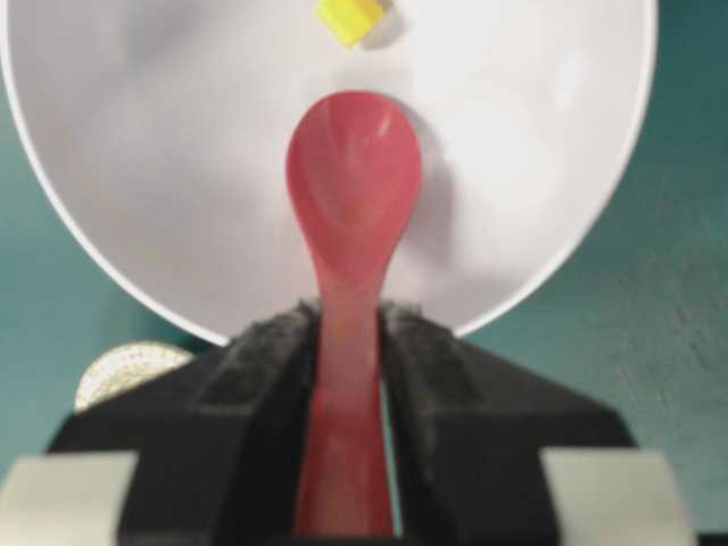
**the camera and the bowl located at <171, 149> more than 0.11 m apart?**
yes

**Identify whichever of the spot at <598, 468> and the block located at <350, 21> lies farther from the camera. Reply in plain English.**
Out of the spot at <598, 468> and the block located at <350, 21>, the one further from the camera is the block located at <350, 21>.

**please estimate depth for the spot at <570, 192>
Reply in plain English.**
Relative to the camera, the spot at <570, 192> sits at a depth of 0.180 m.

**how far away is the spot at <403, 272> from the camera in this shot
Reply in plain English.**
In camera coordinates, the spot at <403, 272> has a depth of 0.206 m.

